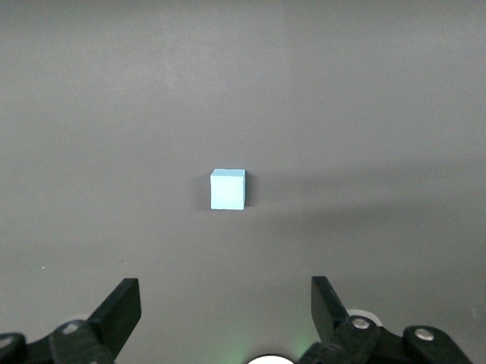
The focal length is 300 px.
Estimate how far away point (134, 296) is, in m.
0.15
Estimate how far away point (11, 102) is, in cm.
56.0
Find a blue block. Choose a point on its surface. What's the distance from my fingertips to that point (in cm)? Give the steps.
Where the fingertips would meet: at (226, 296), depth ≈ 16.4 cm
Blue block: at (227, 189), depth ≈ 51.7 cm
Forward = object depth − fingertip depth = 51.7 − 16.4 = 35.3 cm
Right of the fingertips ≈ -2.1 cm
Down from the fingertips ≈ -5.5 cm
Distance = √(forward² + right² + down²) = √(35.3² + (-2.1)² + (-5.5)²) = 35.8 cm
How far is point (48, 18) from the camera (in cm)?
52.1
